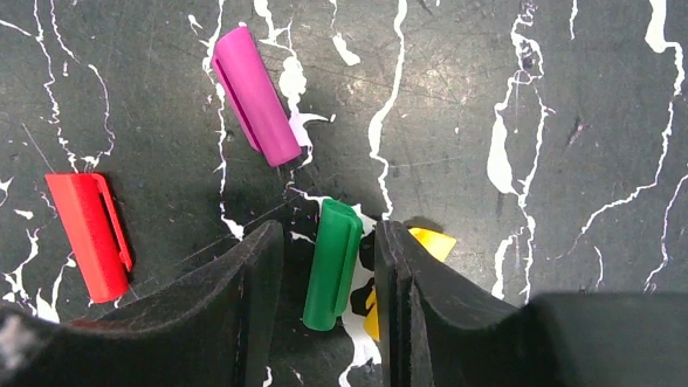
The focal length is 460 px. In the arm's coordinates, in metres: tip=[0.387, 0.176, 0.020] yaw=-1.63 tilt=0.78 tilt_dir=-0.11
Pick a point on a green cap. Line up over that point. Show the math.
Green cap: at (330, 280)
Going straight down, the gripper lands at: (328, 229)
Gap right in the picture ~ 0.001 m
Gap up in the picture ~ -0.016 m
Picture right, in the arm's axes = (cos(yaw), sin(yaw)) = (cos(-1.63), sin(-1.63)) = (-0.059, -0.998)
Picture up, in the arm's axes = (-sin(yaw), cos(yaw)) = (0.998, -0.059)
Move = gap right * picture right + gap up * picture up = 0.001 * (-0.059, -0.998) + (-0.016) * (0.998, -0.059) = (-0.016, 0.000) m
Target = tip + move = (0.387, 0.176) + (-0.016, 0.000) = (0.371, 0.176) m
Length of the move = sqrt((-0.016)**2 + 0.000**2) = 0.016 m
Lined up before the move (within 0.02 m)? 0.016 < 0.02, so yes
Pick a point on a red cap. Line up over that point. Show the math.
Red cap: at (89, 234)
Going straight down, the gripper lands at: (328, 229)
Gap right in the picture ~ -0.071 m
Gap up in the picture ~ 0.000 m
Picture right, in the arm's axes = (cos(yaw), sin(yaw)) = (cos(-1.63), sin(-1.63)) = (-0.059, -0.998)
Picture up, in the arm's axes = (-sin(yaw), cos(yaw)) = (0.998, -0.059)
Move = gap right * picture right + gap up * picture up = -0.071 * (-0.059, -0.998) + 0.000 * (0.998, -0.059) = (0.004, 0.071) m
Target = tip + move = (0.387, 0.176) + (0.004, 0.071) = (0.391, 0.247) m
Length of the move = sqrt(0.004**2 + 0.071**2) = 0.071 m
Lined up before the move (within 0.02 m)? 0.071 >= 0.02, so no
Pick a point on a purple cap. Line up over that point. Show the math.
Purple cap: at (256, 95)
Going straight down, the gripper lands at: (328, 229)
Gap right in the picture ~ -0.022 m
Gap up in the picture ~ 0.042 m
Picture right, in the arm's axes = (cos(yaw), sin(yaw)) = (cos(-1.63), sin(-1.63)) = (-0.059, -0.998)
Picture up, in the arm's axes = (-sin(yaw), cos(yaw)) = (0.998, -0.059)
Move = gap right * picture right + gap up * picture up = -0.022 * (-0.059, -0.998) + 0.042 * (0.998, -0.059) = (0.043, 0.019) m
Target = tip + move = (0.387, 0.176) + (0.043, 0.019) = (0.430, 0.195) m
Length of the move = sqrt(0.043**2 + 0.019**2) = 0.047 m
Lined up before the move (within 0.02 m)? 0.047 >= 0.02, so no
